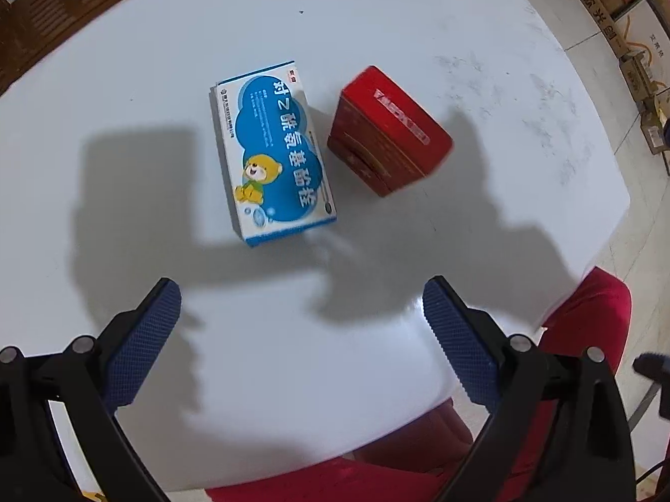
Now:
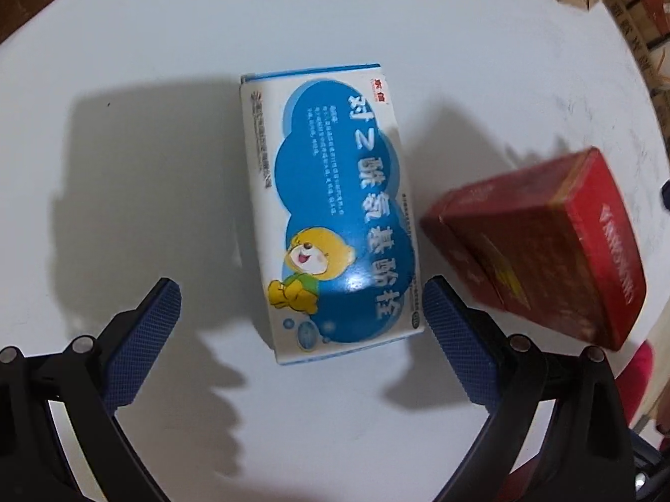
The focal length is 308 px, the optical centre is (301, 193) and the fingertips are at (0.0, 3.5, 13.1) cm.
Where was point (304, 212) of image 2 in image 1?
[251, 147]
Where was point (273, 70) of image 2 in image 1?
[232, 76]
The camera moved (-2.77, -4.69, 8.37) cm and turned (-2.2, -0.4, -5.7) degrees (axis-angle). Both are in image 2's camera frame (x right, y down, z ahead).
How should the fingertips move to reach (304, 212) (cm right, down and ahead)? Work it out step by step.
In image 1: (251, 147)
Lens distortion: small
Corrected for the turn = (251, 147) rotated by (2.2, 0.4, 5.7) degrees = (258, 130)
Disparity in y = 130 - 212 = -82 px
Pixels from centre = 130 - 193 = -63 px
Depth = (focal length · move down - pixels from centre · move ahead) / disparity = (308 · (-4.69) - (-63) · 8.37) / (-82) = (-1444.52 - (-527.31)) / (-82) = -917.21 / (-82) = 11.2 cm
Right of the camera = (x - centre x) · depth / focal length = (304 - 301) · 11.2 / 308 = 0.1 cm
Down from the camera = (y - centre y) · depth / focal length = (212 - 193) · 11.2 / 308 = 0.7 cm
From the fingertips = (right, down, depth) - fingertips = (0.1, 0.7, 11.2) - (0.0, 3.5, 13.1) = (0.1, -2.8, -1.9) cm
Between the fingers? no
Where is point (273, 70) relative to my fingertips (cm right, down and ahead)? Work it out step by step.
In image 1: (232, 76)
Lens distortion: too large to triangulate
Estimated depth ≈ 13.9 cm
Right of the camera ≈ -1.3 cm
Down from the camera ≈ -5.9 cm
From the fingertips = (right, down, depth) - fingertips = (-1.3, -5.9, 13.9) - (0.0, 3.5, 13.1) = (-1.3, -9.4, 0.8) cm
Between the fingers? no
